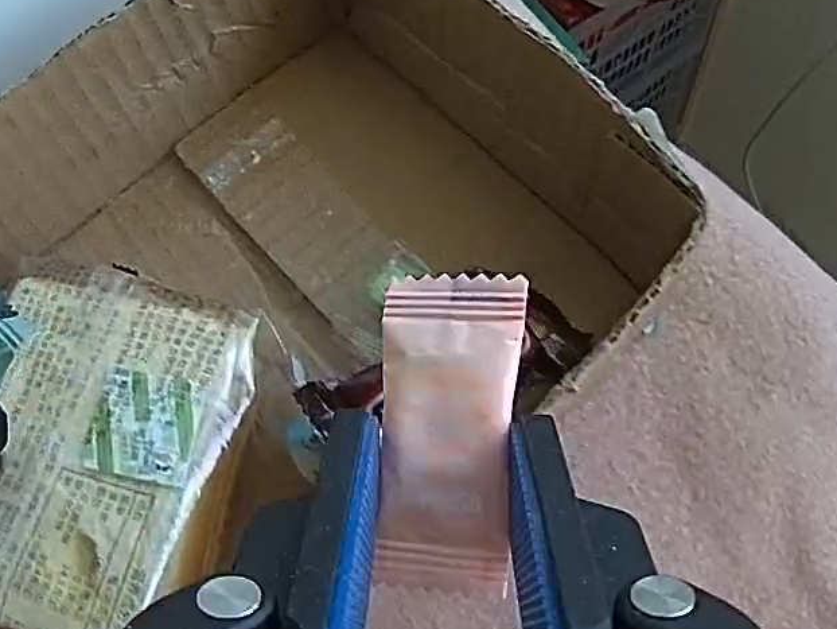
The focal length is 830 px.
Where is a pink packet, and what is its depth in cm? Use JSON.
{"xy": [451, 383], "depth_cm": 11.8}
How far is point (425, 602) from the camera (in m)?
0.211
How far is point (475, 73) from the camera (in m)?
0.255
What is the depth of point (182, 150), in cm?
27.6
